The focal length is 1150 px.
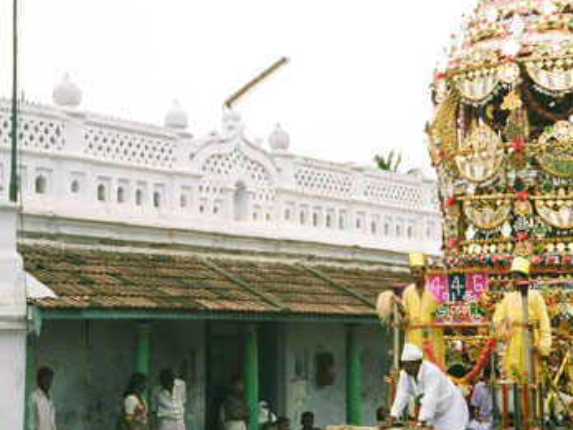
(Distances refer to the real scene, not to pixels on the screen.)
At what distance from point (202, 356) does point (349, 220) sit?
178 inches

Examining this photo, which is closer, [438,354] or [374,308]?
[438,354]

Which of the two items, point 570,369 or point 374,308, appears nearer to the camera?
point 570,369

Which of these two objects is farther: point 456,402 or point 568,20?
point 568,20

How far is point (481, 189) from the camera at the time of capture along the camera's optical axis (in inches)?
522

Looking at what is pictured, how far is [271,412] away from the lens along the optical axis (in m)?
16.8

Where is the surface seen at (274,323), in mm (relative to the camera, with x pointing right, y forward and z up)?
(-174, 17230, -1611)

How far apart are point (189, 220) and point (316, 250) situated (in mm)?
2976

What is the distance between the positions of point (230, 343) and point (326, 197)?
11.2 feet

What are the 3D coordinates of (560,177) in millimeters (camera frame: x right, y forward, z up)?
(3023, 12795, 411)

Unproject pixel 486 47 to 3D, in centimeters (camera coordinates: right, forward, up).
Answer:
(228, 1319, 192)

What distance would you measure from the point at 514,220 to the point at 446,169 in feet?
3.33

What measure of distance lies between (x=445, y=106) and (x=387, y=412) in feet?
13.3

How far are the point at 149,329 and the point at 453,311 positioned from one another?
4752mm

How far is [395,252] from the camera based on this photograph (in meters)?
20.0

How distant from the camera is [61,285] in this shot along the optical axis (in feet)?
40.2

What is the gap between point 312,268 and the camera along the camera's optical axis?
17665 mm

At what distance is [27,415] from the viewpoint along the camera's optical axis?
459 inches

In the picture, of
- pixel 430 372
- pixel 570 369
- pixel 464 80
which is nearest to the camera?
pixel 430 372

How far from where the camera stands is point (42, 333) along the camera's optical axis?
44.0 feet

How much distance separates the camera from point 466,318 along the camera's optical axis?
11.5 meters

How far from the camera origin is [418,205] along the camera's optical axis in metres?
21.4

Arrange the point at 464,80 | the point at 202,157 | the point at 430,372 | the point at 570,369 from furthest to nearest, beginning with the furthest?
1. the point at 202,157
2. the point at 464,80
3. the point at 570,369
4. the point at 430,372
